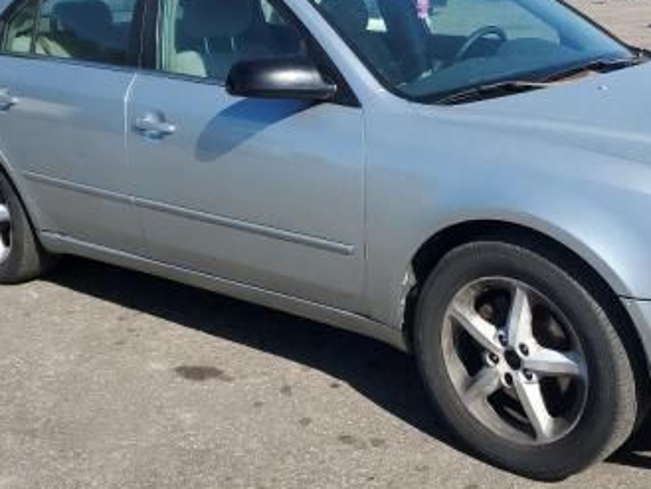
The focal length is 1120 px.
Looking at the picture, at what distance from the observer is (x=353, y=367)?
428cm

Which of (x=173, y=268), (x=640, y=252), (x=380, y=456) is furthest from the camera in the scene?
(x=173, y=268)

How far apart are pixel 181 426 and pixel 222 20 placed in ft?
4.86

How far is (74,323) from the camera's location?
490 centimetres

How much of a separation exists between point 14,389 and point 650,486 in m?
2.32

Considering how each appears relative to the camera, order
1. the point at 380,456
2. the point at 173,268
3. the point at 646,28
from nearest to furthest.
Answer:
the point at 380,456 < the point at 173,268 < the point at 646,28

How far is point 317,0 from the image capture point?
3.90m

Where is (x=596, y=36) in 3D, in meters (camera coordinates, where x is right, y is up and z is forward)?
(1.09, 0.84, 4.44)

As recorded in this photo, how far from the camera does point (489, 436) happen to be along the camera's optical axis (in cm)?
340

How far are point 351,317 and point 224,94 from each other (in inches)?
36.9

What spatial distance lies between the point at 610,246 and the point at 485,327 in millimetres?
539

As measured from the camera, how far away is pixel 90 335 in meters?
4.75

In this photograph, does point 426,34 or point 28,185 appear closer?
point 426,34

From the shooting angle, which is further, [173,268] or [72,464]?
[173,268]

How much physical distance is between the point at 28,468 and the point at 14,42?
7.33 ft

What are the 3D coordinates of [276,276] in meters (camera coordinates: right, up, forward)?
(-0.17, -0.11, 3.95)

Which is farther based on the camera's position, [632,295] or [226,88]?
[226,88]

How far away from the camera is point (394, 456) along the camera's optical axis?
3536mm

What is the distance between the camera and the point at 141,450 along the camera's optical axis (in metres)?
3.69

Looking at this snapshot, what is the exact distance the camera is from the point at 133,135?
4.33 metres

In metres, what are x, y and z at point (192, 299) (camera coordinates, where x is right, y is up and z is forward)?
(-0.60, -0.25, 5.15)

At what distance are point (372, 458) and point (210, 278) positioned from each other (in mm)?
1081

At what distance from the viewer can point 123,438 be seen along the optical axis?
3.78 meters
